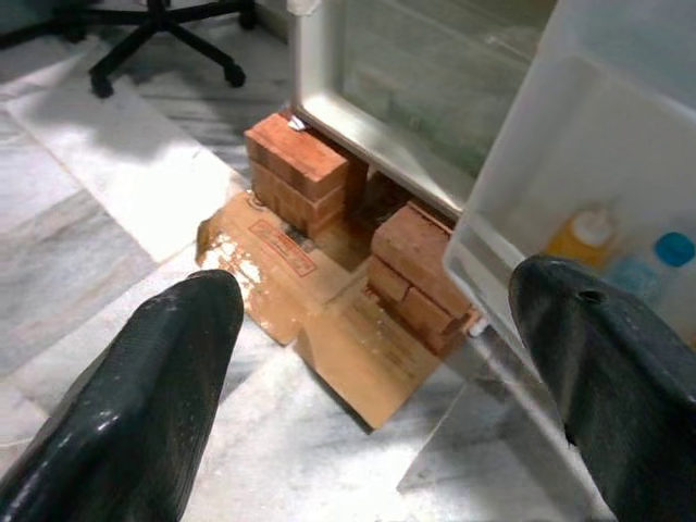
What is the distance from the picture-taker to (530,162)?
484 mm

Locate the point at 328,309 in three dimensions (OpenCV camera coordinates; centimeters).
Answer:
(-4.6, 9.4, 87.8)

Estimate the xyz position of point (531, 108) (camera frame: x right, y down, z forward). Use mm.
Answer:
(167, -144, 407)

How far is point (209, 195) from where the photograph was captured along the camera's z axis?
1.024 meters

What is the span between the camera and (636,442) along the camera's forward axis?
0.061 metres

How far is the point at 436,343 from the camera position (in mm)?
827

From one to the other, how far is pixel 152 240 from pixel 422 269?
588 mm

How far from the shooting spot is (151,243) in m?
0.938

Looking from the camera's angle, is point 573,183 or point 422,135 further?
point 422,135

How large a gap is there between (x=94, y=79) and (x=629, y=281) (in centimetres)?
129.8

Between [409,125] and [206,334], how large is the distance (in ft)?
2.606

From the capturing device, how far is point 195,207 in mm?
1002

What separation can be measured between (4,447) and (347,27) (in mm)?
900

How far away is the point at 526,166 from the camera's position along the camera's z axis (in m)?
0.491

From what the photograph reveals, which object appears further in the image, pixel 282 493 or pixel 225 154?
pixel 225 154

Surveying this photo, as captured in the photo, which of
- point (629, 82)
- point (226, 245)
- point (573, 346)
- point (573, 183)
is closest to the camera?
point (573, 346)

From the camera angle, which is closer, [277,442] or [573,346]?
[573,346]

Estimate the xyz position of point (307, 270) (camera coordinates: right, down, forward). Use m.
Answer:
(-0.094, 0.016, 0.925)

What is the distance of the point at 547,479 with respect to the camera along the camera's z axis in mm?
748

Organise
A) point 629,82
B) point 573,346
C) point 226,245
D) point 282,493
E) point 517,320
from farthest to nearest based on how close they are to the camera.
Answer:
point 226,245 > point 282,493 > point 629,82 > point 517,320 > point 573,346

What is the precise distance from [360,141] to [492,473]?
628 mm

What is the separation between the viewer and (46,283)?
867 mm

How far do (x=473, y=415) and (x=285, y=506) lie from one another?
358 millimetres
